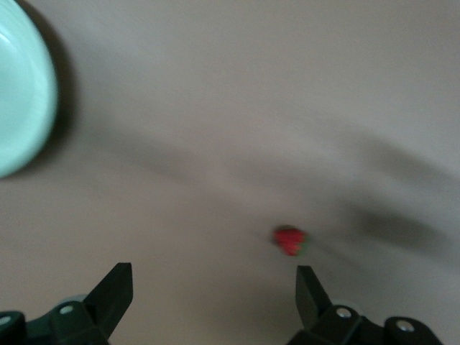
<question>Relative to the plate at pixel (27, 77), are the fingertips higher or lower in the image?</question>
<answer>lower</answer>
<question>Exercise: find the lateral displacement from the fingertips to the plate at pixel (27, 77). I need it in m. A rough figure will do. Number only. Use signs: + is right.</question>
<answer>-0.19</answer>
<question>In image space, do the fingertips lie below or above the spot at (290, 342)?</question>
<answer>above</answer>
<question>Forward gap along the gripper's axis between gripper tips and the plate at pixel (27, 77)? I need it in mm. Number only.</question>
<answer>124</answer>
